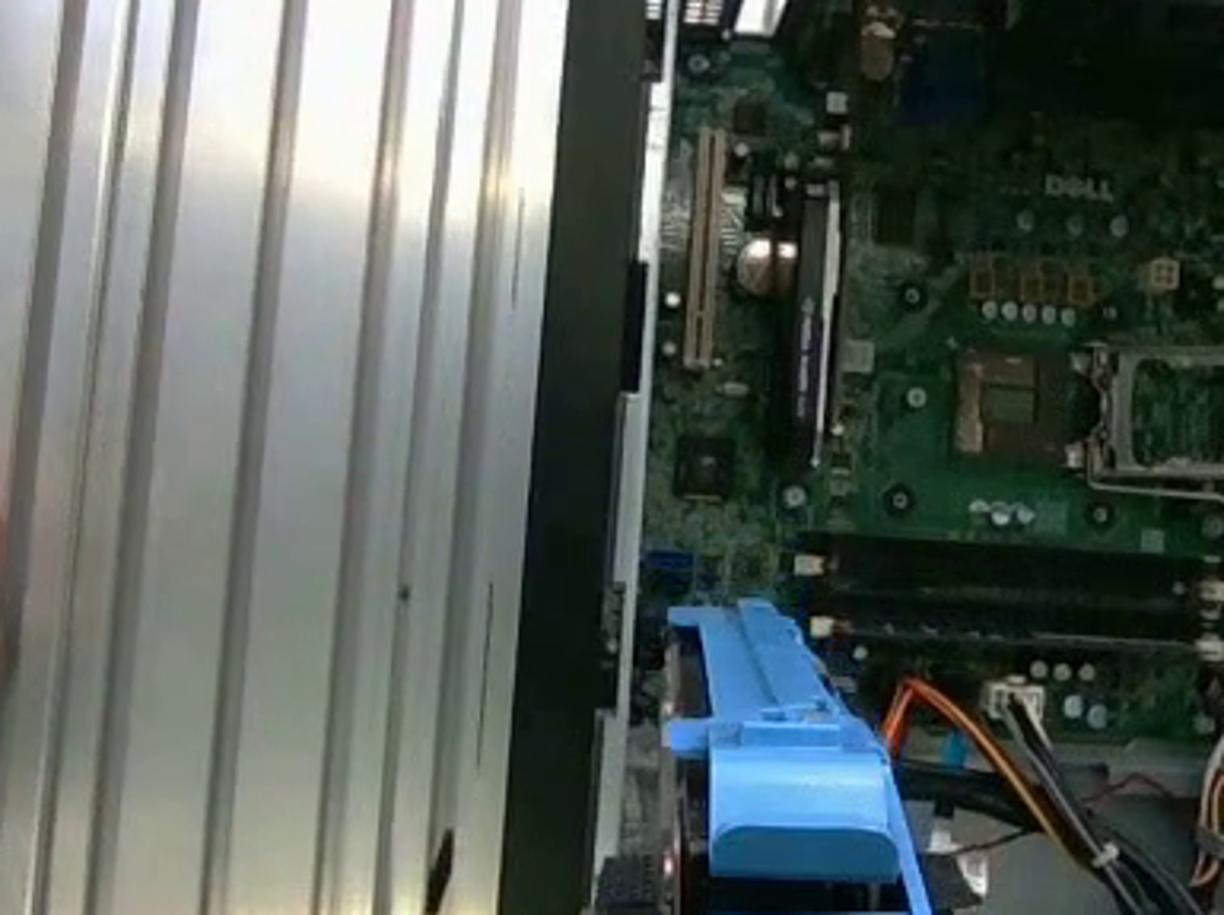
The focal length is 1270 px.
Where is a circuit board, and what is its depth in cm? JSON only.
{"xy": [891, 297], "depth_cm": 46.0}
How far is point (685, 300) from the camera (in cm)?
44.4
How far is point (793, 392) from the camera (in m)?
0.385
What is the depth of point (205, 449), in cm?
45.8
